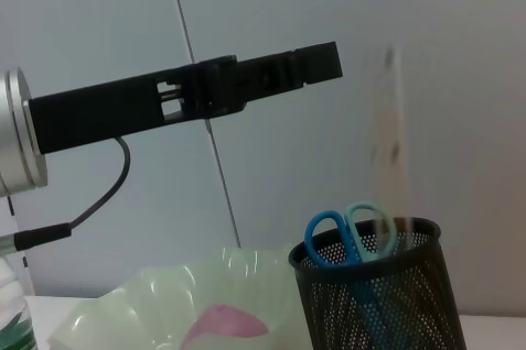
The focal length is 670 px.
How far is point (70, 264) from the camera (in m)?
0.829
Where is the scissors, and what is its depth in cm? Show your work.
Pixel: (347, 236)
Endpoints: (305, 247), (394, 223)
Size in the image = sqrt((394 - 305)^2 + (247 - 223)^2) = 92 px
Real size: about 5.5 cm
Distance = focal length * real size / size in the image = 670 * 5.5 / 92 = 40.1 cm
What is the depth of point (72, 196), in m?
0.798
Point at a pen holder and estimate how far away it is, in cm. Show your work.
Pixel: (392, 302)
Endpoints: (304, 313), (449, 280)
Size in the image = sqrt((449 - 304)^2 + (313 - 280)^2) = 149 px
Real size: about 7.6 cm
Distance = focal length * real size / size in the image = 670 * 7.6 / 149 = 34.2 cm
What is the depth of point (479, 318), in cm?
48.1
